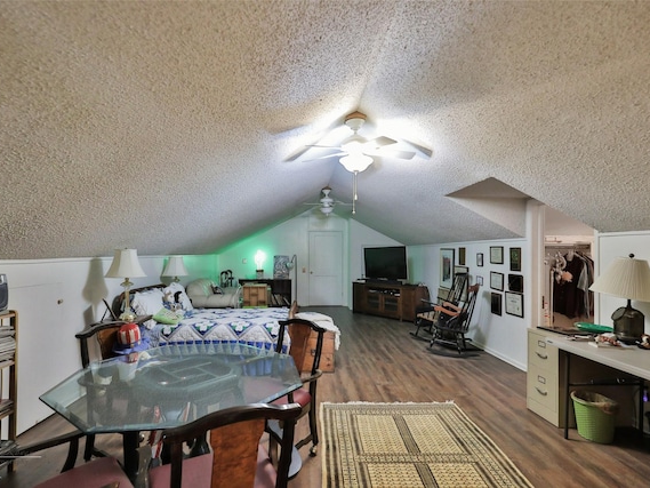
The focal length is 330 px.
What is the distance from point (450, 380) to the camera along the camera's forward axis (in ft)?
12.3

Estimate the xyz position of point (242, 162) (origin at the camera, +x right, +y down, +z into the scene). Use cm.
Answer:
(-70, -68, 276)

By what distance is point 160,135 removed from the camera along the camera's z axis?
179 cm

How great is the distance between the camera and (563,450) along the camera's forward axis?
8.01ft

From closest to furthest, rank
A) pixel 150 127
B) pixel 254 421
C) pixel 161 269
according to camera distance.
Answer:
1. pixel 254 421
2. pixel 150 127
3. pixel 161 269

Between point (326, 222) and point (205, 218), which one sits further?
point (326, 222)

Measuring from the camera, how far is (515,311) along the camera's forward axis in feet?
14.3

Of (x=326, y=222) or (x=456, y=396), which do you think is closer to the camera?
(x=456, y=396)

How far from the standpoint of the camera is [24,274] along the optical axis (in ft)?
7.83

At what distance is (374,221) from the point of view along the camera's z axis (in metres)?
7.19

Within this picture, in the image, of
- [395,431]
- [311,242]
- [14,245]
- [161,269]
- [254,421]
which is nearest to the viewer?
[254,421]

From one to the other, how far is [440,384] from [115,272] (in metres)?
3.49

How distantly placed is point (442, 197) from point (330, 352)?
233 centimetres

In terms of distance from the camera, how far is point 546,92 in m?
1.82

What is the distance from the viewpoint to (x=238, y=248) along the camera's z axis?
8.02 m

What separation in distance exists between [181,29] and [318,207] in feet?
22.1

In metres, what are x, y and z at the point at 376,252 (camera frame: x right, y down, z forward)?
(1.16, 0.18, 7.60)

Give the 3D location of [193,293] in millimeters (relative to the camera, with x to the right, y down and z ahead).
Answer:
(-2076, 773, 5121)

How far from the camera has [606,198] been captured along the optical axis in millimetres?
2586

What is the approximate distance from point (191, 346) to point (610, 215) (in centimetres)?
354

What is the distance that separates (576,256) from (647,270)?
2928mm

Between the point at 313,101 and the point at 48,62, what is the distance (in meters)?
1.43
